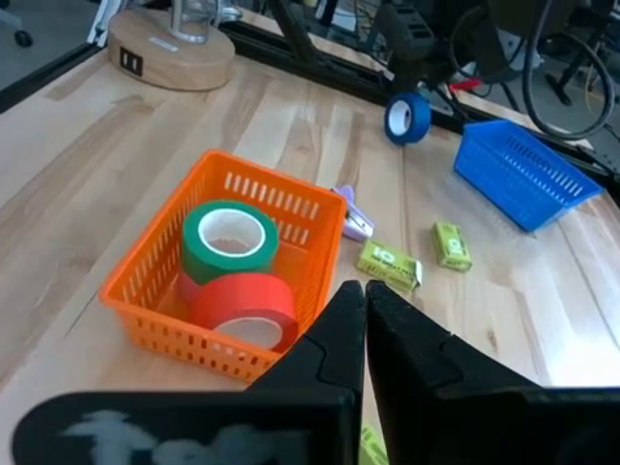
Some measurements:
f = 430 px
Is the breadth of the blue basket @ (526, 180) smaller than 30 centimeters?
Yes.
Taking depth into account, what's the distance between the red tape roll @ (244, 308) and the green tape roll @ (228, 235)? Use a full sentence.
The red tape roll @ (244, 308) and the green tape roll @ (228, 235) sit about 7.3 centimeters from each other.
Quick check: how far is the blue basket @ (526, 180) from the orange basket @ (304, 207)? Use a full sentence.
The segment joining the blue basket @ (526, 180) and the orange basket @ (304, 207) has a length of 27.3 centimeters.
